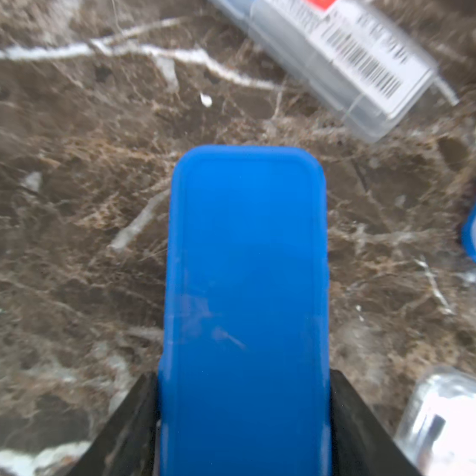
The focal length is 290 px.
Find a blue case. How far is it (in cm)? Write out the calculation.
Pixel: (243, 376)
Edges: (165, 315), (327, 312)
Apparent size = √((327 − 165)² + (315 − 312)²) = 162 px
True size ≈ 4.6 cm
Depth = focal length × true size ÷ apparent size = 290 × 4.6 ÷ 162 = 8.2 cm
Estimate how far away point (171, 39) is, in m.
0.139
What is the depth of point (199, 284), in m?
0.082
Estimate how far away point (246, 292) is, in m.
0.081
